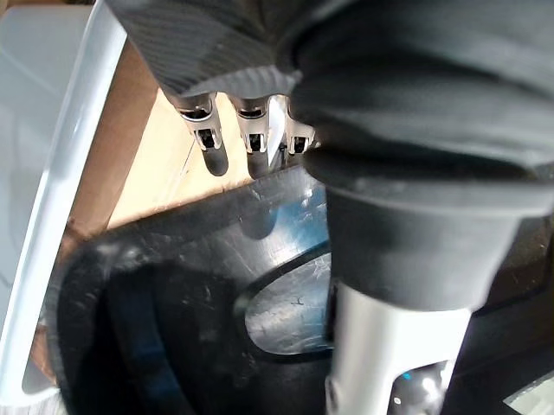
Relative to the camera, the point at (170, 47) sits at a depth of 74mm.
A string stretched from the point at (218, 77) to the point at (170, 47) would measure 16mm.
distance from the point at (488, 121) to the point at (349, 262) is roughly 39mm
